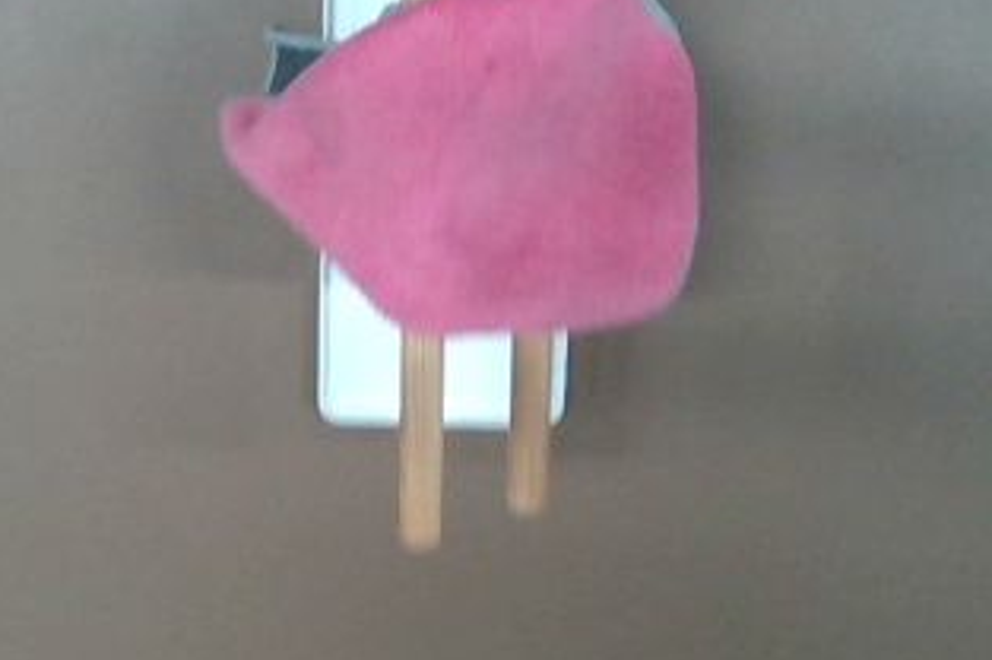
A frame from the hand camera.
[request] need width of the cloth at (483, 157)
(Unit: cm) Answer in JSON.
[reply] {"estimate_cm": 13.6}
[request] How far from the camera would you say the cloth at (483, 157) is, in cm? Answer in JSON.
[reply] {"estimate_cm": 38.1}
